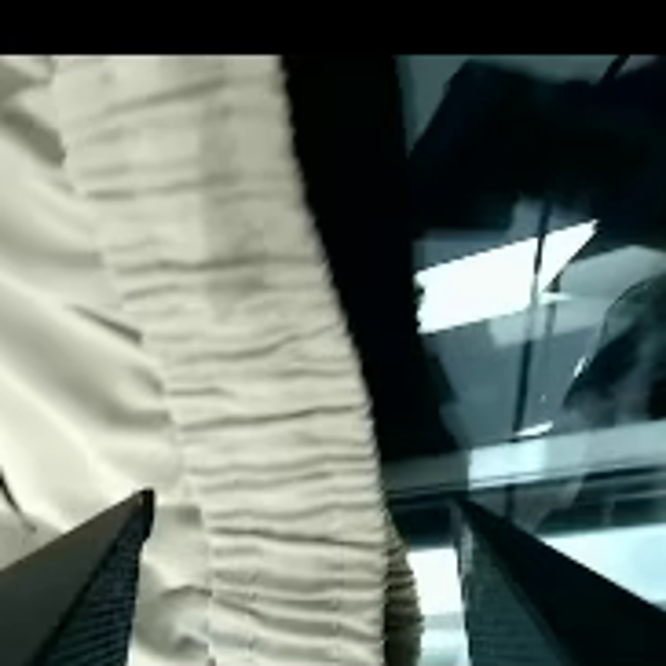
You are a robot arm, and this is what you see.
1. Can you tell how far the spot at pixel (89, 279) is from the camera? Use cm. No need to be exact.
19 centimetres
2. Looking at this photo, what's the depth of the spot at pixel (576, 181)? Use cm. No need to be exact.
18 centimetres
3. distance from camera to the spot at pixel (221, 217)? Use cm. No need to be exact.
17 centimetres
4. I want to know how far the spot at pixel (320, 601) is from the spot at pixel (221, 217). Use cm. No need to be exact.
10 centimetres
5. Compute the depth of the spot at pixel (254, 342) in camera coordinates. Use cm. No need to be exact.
18 centimetres
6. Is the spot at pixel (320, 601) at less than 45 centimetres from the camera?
yes
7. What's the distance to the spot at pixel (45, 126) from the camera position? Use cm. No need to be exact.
18 centimetres
